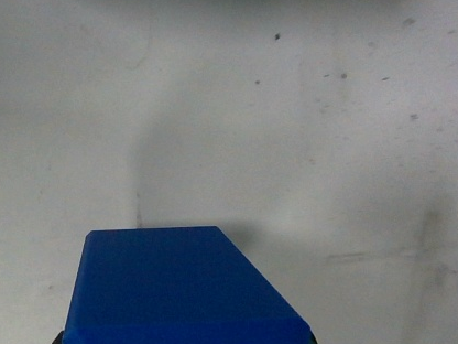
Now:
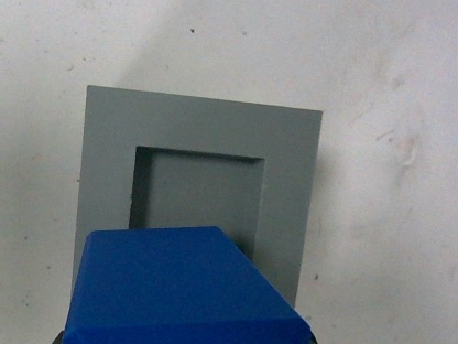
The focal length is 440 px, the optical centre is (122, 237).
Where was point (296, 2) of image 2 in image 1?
out of view
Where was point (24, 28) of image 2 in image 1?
out of view
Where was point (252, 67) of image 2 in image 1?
out of view
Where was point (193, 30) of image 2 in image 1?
out of view
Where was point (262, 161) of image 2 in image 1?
out of view
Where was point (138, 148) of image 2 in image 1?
out of view
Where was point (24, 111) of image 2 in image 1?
out of view
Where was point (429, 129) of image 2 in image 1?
out of view
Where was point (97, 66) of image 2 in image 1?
out of view
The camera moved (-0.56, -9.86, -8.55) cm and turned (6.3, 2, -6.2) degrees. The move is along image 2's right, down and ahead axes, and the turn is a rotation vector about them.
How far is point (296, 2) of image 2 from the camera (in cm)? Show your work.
Same point in image 1: out of view, so can't triangulate
Estimated depth ≈ 23.0 cm
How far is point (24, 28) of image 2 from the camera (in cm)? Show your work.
Same point in image 1: out of view, so can't triangulate
Estimated depth ≈ 22.5 cm
